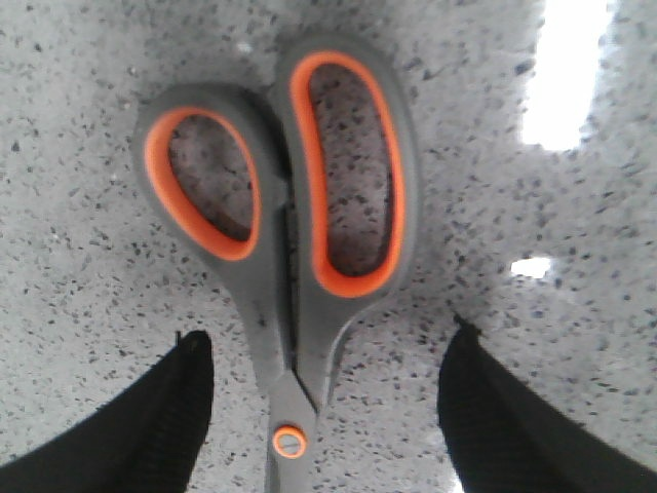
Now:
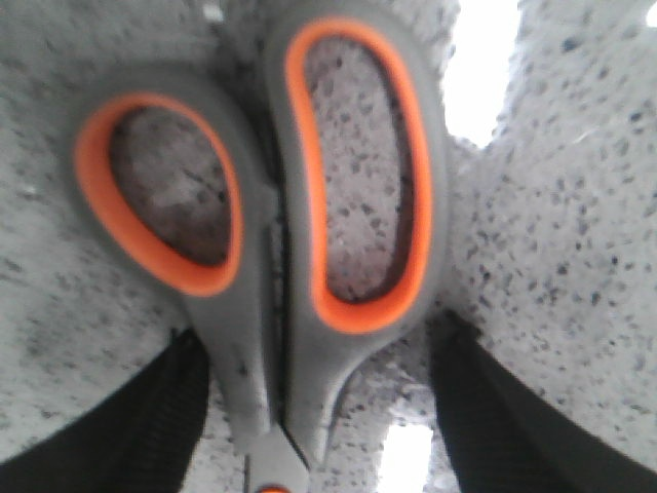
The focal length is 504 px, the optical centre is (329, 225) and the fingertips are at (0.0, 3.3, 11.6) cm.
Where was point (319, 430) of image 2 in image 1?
[323, 377]
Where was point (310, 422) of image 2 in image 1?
[315, 370]
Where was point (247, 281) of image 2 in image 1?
[265, 251]
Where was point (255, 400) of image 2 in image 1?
[272, 347]
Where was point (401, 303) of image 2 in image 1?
[383, 274]
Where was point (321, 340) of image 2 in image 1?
[320, 302]
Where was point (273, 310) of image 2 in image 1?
[288, 278]
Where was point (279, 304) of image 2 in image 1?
[293, 274]
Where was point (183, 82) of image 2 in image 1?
[219, 98]
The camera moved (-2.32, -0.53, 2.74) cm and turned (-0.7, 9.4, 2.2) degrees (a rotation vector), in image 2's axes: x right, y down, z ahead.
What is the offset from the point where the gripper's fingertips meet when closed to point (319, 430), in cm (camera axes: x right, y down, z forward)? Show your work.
In image 1: (323, 377)
Lens distortion: small
Without the rotation = (323, 377) rotated by (0.7, -9.4, -2.2) degrees = (245, 374)
Shift in x = 245 - 319 = -74 px
Pixels from centre = 245 - 329 = -84 px
Depth = (focal length * move right - pixels from centre * move ahead) / shift = (504 * (-2.32) - (-84) * 2.74) / (-74) = (-1169.28 - (-230.16)) / (-74) = -939.12 / (-74) = 12.7 cm
Right of the camera = (x - centre x) * depth / focal length = (319 - 329) * 12.7 / 504 = -0.3 cm
Down from the camera = (y - centre y) * depth / focal length = (430 - 225) * 12.7 / 504 = 5.2 cm
From the fingertips = (right, down, depth) - fingertips = (-0.3, 5.2, 12.7) - (0.0, 3.3, 11.6) = (-0.3, 1.9, 1.1) cm
Would closing now pinch that exact spot? no
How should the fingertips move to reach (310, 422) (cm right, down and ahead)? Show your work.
In image 1: (315, 370)
Lens distortion: small
Without the rotation = (315, 370) rotated by (0.7, -9.4, -2.2) degrees = (237, 368)
Shift in x = 237 - 310 = -73 px
Pixels from centre = 237 - 329 = -92 px
Depth = (focal length * move right - pixels from centre * move ahead) / shift = (504 * (-2.32) - (-92) * 2.74) / (-73) = (-1169.28 - (-252.08)) / (-73) = -917.2 / (-73) = 12.6 cm
Right of the camera = (x - centre x) * depth / focal length = (310 - 329) * 12.6 / 504 = -0.5 cm
Down from the camera = (y - centre y) * depth / focal length = (422 - 225) * 12.6 / 504 = 4.9 cm
From the fingertips = (right, down, depth) - fingertips = (-0.5, 4.9, 12.6) - (0.0, 3.3, 11.6) = (-0.5, 1.6, 1.0) cm
Would closing now pinch that exact spot? no
